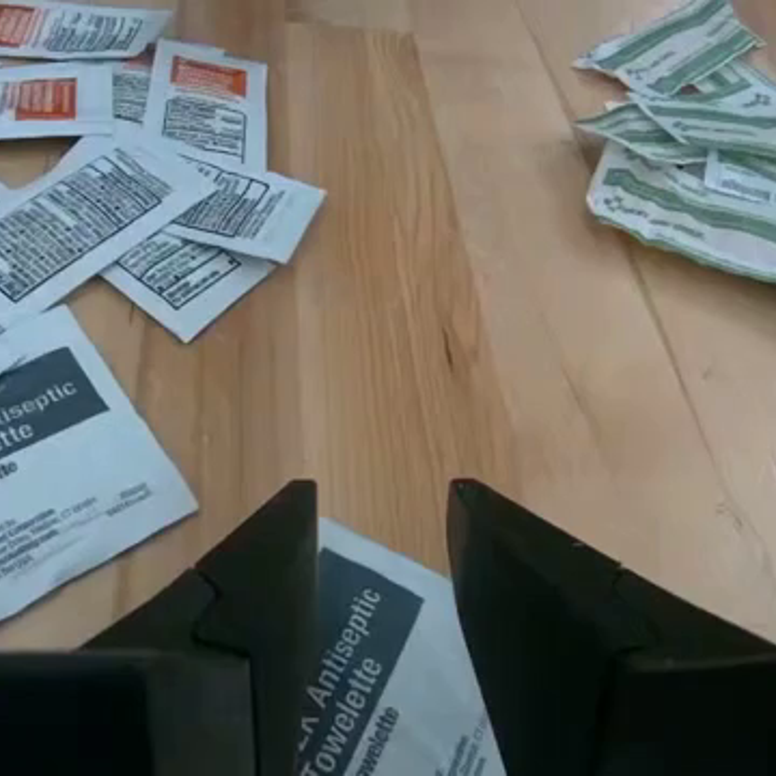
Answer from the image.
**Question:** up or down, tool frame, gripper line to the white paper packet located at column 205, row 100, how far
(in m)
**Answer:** I'd say 0.066 meters up.

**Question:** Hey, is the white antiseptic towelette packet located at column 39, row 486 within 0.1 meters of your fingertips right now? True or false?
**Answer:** true

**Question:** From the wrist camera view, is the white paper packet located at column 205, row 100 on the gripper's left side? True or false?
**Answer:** true

